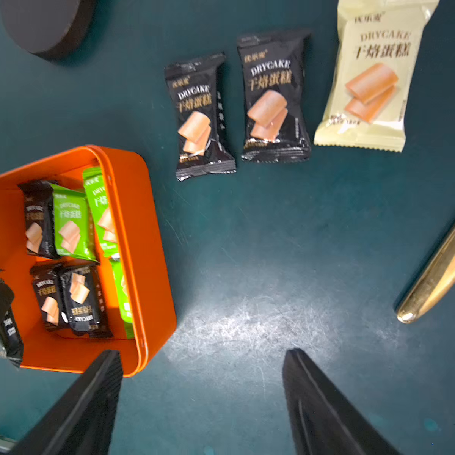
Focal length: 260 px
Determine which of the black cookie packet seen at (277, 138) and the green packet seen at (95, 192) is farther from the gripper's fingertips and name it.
the green packet
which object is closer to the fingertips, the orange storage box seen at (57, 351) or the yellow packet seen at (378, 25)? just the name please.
the yellow packet
